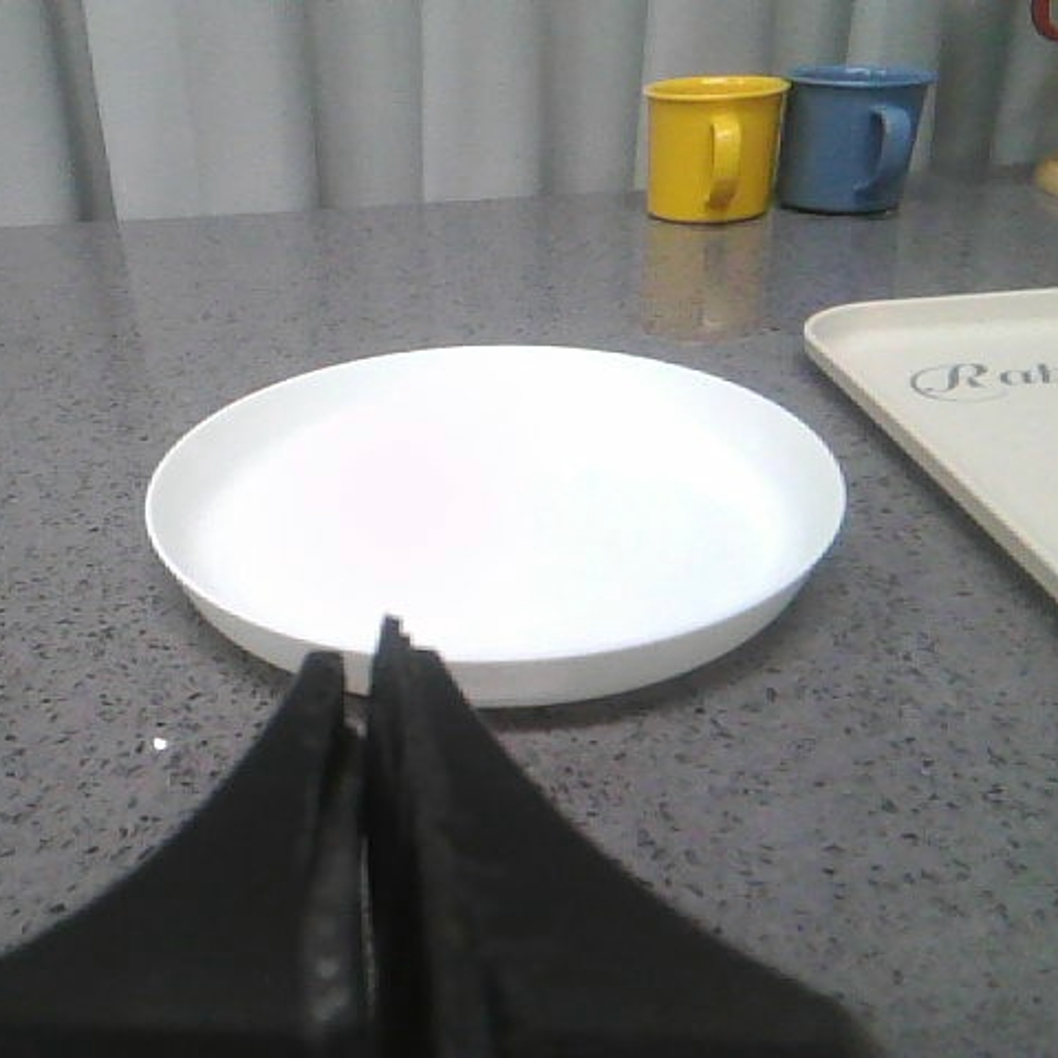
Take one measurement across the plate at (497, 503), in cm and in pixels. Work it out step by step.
Physical span ~ 16.8 cm
Opposite edges: (146, 526), (840, 526)
Span in the image = 840 - 146 = 694 px
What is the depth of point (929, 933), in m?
0.175
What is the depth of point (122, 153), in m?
0.693
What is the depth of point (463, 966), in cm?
6.5
